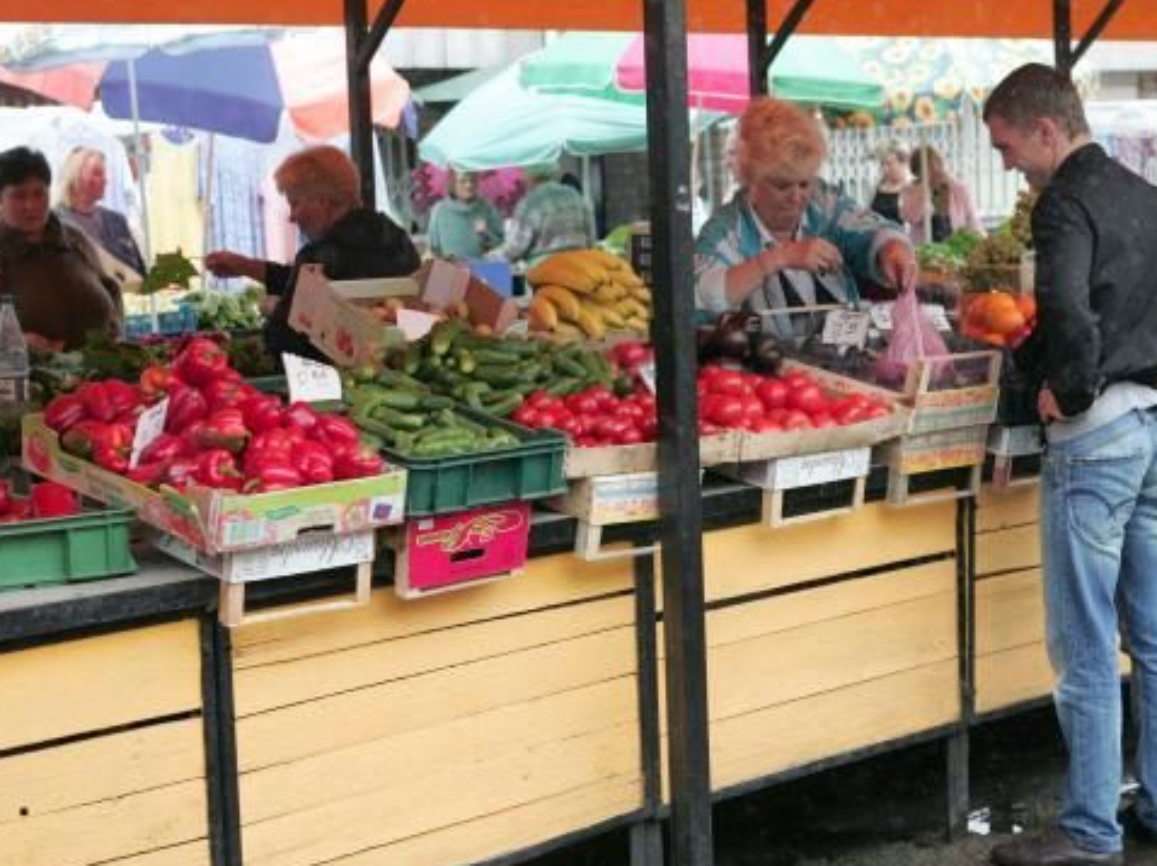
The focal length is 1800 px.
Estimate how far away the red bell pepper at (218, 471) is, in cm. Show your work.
Edges: (193, 475), (241, 475)
True size ≈ 10.1 cm
Size in pixels = 241 − 193 = 48 px
Distance from the camera = focal length × true size ÷ size in pixels = 1800 × 10.1 ÷ 48 = 378.8 cm
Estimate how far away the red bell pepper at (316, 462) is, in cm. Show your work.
Edges: (313, 440), (313, 484)
True size ≈ 9.3 cm
Size in pixels = 484 − 440 = 44 px
Distance from the camera = focal length × true size ÷ size in pixels = 1800 × 9.3 ÷ 44 = 380.5 cm
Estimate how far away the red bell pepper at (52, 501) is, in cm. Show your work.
Edges: (29, 500), (79, 500)
True size ≈ 10.7 cm
Size in pixels = 79 − 29 = 50 px
Distance from the camera = focal length × true size ÷ size in pixels = 1800 × 10.7 ÷ 50 = 385.2 cm
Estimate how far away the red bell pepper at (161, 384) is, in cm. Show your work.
Edges: (141, 389), (177, 373)
True size ≈ 9.9 cm
Size in pixels = √((177 − 141)² + (389 − 373)²) = 39 px
Distance from the camera = focal length × true size ÷ size in pixels = 1800 × 9.9 ÷ 39 = 456.9 cm
